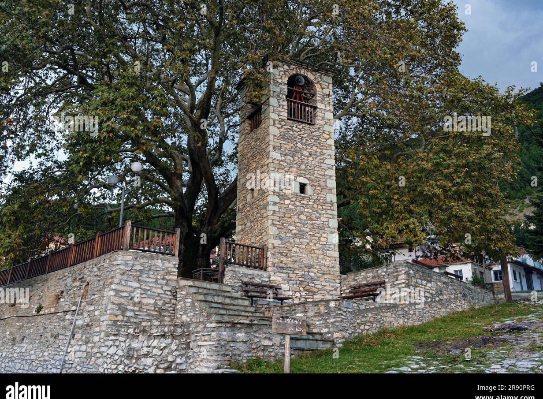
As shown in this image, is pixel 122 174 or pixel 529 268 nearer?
pixel 122 174

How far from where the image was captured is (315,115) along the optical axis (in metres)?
17.9

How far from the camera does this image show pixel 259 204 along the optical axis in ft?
53.5

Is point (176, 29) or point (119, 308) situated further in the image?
point (176, 29)

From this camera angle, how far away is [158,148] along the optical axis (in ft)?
51.1

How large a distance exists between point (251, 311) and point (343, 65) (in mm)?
11003

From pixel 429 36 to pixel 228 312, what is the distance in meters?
15.4

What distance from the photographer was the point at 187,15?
17.0 meters

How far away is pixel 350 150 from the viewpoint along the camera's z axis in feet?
60.8

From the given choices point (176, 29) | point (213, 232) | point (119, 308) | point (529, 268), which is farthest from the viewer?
point (529, 268)

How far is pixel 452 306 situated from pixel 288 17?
40.7ft

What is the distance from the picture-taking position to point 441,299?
16432 millimetres

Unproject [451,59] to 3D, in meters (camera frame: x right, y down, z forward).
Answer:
(7.80, -6.07, 20.70)

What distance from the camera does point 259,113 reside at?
703 inches

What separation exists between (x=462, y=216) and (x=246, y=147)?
8.25m

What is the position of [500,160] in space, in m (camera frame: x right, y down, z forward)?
(9.07, -1.54, 18.90)

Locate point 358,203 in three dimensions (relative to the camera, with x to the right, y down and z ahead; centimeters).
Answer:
(334, 15, 1823)

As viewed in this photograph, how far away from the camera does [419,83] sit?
1892 cm

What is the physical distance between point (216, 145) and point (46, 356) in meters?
11.3

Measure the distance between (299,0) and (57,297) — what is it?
14156mm

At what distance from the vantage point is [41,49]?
48.6ft

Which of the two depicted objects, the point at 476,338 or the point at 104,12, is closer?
the point at 476,338

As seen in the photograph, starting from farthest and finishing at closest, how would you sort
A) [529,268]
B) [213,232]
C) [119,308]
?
[529,268]
[213,232]
[119,308]
